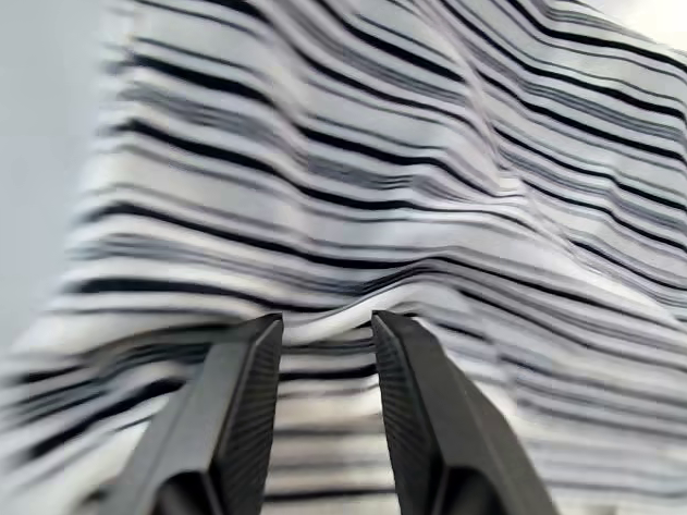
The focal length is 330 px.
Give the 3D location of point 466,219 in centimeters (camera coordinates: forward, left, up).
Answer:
(11.9, -4.3, 1.3)

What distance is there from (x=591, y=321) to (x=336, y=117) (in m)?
0.128

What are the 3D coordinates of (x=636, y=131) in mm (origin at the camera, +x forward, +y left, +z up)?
(169, -145, 62)

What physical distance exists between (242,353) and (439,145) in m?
0.099

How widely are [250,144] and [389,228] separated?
0.051 metres

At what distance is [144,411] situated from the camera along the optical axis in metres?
0.081

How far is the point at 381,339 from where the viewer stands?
85 millimetres

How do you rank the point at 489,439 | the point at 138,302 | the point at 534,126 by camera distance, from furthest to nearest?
the point at 534,126 → the point at 138,302 → the point at 489,439

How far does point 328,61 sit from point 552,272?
110 millimetres

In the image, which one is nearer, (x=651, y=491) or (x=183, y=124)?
(x=183, y=124)

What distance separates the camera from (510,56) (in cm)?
15.5

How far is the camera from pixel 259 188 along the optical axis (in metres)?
0.099

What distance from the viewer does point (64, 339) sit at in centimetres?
8.1

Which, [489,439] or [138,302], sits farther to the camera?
[138,302]

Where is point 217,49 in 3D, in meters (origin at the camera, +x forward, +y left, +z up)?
(0.094, 0.034, 0.056)

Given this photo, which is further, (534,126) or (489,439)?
(534,126)

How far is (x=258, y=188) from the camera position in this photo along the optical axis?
99 mm

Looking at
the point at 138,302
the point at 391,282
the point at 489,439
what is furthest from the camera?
the point at 391,282

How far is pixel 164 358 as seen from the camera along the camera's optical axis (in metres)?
0.085

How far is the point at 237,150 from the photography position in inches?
3.81

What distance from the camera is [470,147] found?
13.0cm

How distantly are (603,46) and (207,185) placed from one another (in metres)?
0.198

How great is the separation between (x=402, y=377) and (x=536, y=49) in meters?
0.168
